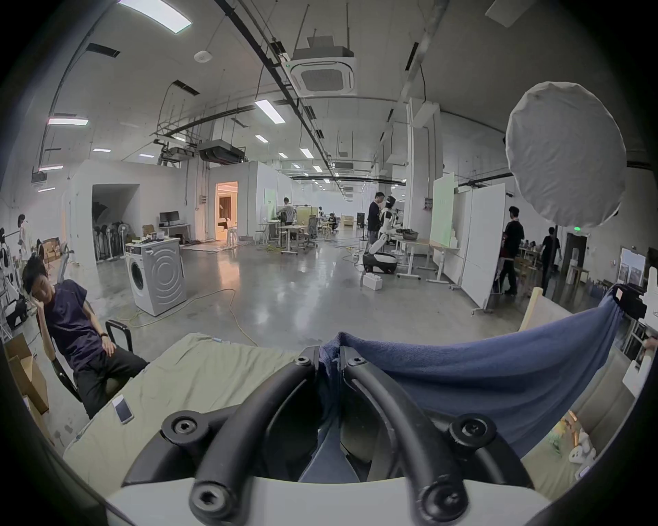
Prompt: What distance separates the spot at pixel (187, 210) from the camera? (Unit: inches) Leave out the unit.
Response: 225.9

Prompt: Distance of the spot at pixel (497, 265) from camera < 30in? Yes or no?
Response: No.

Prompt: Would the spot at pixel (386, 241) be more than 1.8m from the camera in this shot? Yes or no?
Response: Yes.

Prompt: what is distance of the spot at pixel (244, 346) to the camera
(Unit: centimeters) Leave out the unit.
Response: 87.6

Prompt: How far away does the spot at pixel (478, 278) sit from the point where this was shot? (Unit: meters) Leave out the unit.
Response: 2.366

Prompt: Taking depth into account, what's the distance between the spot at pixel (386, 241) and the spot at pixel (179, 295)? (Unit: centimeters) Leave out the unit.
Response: 363.3

